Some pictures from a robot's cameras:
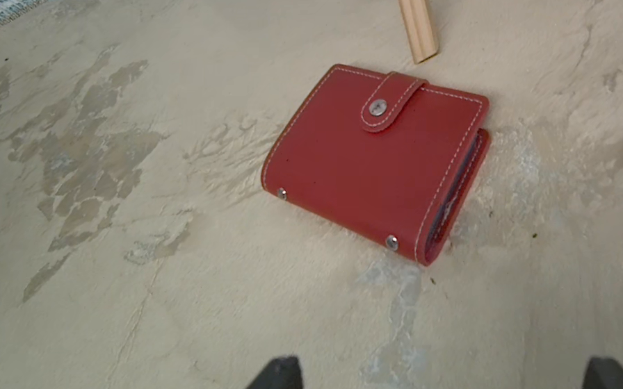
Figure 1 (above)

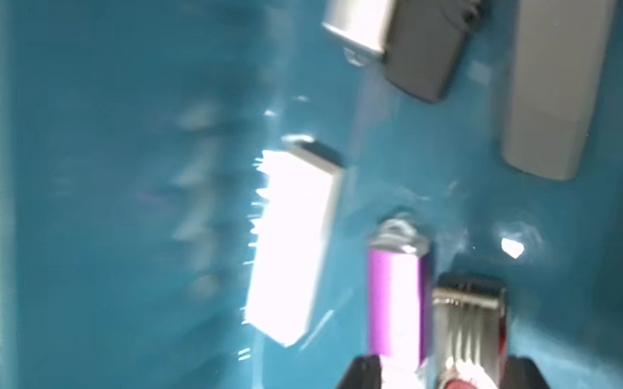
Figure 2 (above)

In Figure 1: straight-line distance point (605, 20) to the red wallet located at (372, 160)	142 millimeters
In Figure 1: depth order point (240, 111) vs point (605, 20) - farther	point (240, 111)
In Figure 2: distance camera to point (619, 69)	88 millimeters
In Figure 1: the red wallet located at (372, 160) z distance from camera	232 millimeters
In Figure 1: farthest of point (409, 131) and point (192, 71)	point (192, 71)
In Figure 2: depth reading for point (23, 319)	127 millimeters
